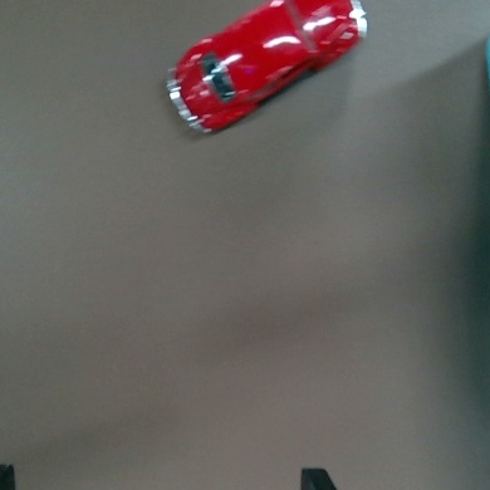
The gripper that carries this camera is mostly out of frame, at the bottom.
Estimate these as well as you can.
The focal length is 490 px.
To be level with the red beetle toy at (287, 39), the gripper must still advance 11.1 cm.
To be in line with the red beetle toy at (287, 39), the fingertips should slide 6.1 cm to the right.
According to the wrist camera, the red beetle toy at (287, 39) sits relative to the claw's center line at 18.6 cm up.
